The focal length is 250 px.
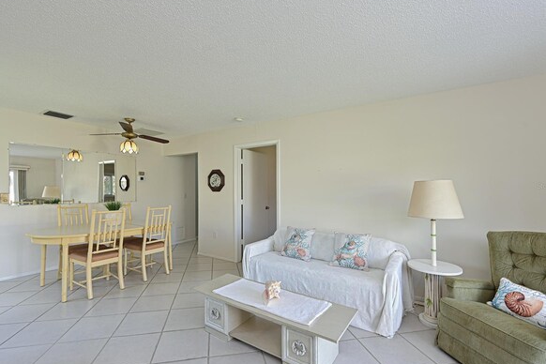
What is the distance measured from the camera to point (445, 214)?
218cm

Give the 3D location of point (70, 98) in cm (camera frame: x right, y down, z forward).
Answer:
(-233, -96, 287)

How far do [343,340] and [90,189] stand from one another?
4.41m

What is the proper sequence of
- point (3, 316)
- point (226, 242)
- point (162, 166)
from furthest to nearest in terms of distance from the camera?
1. point (162, 166)
2. point (226, 242)
3. point (3, 316)

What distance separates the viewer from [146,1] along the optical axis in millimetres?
1401

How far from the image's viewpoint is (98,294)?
113 inches

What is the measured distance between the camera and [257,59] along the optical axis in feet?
6.69

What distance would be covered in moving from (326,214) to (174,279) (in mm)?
2256

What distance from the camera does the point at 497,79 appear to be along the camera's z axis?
242cm

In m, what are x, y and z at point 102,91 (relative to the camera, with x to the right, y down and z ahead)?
(-1.81, -0.96, 2.64)

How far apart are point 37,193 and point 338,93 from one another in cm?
441

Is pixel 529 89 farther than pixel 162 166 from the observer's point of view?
No

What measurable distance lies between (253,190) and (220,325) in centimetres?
280

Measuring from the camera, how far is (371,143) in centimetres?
309

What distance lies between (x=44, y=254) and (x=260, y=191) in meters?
3.26

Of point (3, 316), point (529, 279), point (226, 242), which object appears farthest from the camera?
point (226, 242)

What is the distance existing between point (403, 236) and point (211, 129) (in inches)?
135

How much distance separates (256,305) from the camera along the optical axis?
6.05 feet

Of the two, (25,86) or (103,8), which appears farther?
(25,86)

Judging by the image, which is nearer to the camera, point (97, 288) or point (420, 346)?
point (420, 346)

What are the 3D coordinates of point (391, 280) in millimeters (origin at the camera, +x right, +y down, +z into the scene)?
(1000, 836, 2104)

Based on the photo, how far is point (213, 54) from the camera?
196 centimetres

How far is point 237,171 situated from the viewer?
14.1ft
